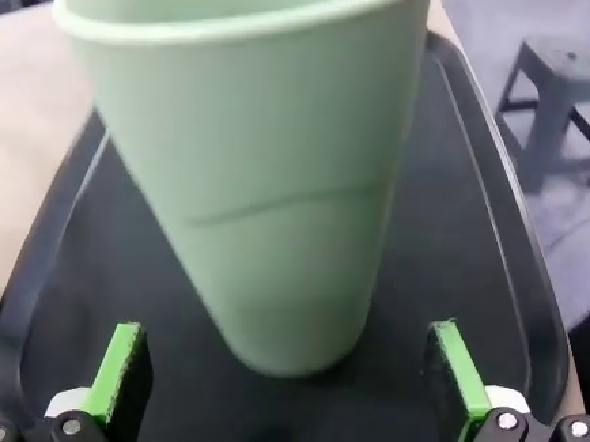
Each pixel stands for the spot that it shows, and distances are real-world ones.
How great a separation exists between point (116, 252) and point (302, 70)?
0.652 ft

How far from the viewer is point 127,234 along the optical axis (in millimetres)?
260

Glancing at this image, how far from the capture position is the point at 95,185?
288 millimetres

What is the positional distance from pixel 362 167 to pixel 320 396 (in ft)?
0.38

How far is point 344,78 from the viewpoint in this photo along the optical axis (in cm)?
8.9

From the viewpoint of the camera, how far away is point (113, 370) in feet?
0.36

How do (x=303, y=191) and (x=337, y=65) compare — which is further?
(x=303, y=191)

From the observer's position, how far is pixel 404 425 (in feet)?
0.59

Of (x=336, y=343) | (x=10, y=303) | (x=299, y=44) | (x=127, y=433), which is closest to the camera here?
(x=299, y=44)

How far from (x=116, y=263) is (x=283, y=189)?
0.17 meters

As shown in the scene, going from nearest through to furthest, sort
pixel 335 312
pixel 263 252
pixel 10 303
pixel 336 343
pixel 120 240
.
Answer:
1. pixel 263 252
2. pixel 335 312
3. pixel 336 343
4. pixel 10 303
5. pixel 120 240

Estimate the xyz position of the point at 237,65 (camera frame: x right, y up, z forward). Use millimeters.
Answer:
(-10, 26, 81)

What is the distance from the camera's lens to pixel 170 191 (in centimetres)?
11.4

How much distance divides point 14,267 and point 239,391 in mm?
138

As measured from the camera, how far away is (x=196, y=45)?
0.253ft

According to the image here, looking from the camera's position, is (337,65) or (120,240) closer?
(337,65)

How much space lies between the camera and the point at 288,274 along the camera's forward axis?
0.14m

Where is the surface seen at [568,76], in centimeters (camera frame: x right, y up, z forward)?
(74.3, 38.8, 115.5)

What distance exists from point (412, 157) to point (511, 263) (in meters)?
0.09

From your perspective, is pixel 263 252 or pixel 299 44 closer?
pixel 299 44

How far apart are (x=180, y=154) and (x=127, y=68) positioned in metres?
0.02

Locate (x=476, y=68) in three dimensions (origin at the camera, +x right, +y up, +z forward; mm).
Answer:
(757, 632, 1896)

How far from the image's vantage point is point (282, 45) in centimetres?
7.9
